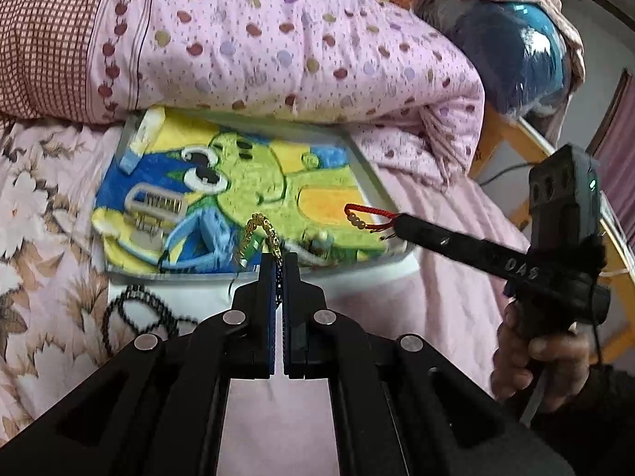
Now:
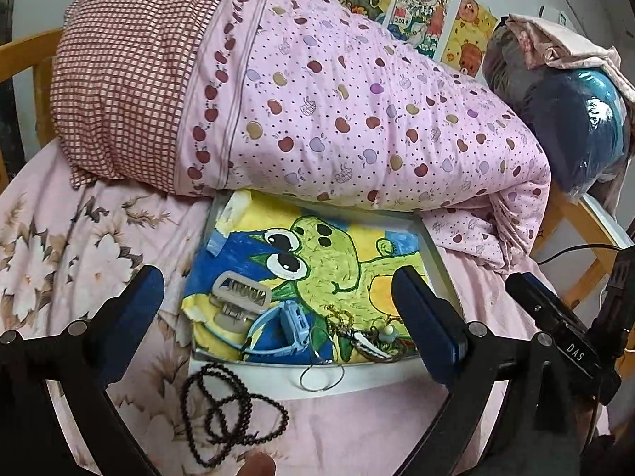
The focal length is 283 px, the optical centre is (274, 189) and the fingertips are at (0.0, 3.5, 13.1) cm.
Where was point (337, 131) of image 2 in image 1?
[248, 35]
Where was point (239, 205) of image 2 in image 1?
[153, 123]
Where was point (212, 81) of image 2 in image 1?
out of view
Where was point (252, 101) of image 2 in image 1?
[160, 11]
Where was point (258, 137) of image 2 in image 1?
[166, 44]
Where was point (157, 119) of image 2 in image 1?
[68, 42]
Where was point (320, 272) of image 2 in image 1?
[243, 183]
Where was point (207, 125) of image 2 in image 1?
[116, 39]
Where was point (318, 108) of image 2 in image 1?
[228, 15]
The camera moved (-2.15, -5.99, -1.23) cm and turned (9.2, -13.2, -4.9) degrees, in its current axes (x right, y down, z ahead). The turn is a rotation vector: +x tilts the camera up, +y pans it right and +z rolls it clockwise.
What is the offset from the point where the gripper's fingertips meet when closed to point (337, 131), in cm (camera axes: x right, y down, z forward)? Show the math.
Match in image 1: (248, 35)
Lens distortion: too large to triangulate
Estimated depth ≈ 32.8 cm
Right of the camera ≈ 7.5 cm
Down from the camera ≈ -7.0 cm
Offset = (right, down, depth) - fingertips = (7.5, -7.0, 32.8) - (0.0, 3.5, 13.1) = (7.5, -10.5, 19.7) cm
Between the fingers? no
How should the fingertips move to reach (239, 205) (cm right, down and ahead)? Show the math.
Match in image 1: (153, 123)
Lens distortion: too large to triangulate
Estimated depth ≈ 38.1 cm
Right of the camera = (x - centre x) * depth / focal length = (239 - 274) * 38.1 / 283 = -4.7 cm
Down from the camera = (y - centre y) * depth / focal length = (205 - 189) * 38.1 / 283 = 2.2 cm
Offset = (right, down, depth) - fingertips = (-4.7, 2.2, 38.1) - (0.0, 3.5, 13.1) = (-4.7, -1.3, 25.0) cm
Between the fingers? no
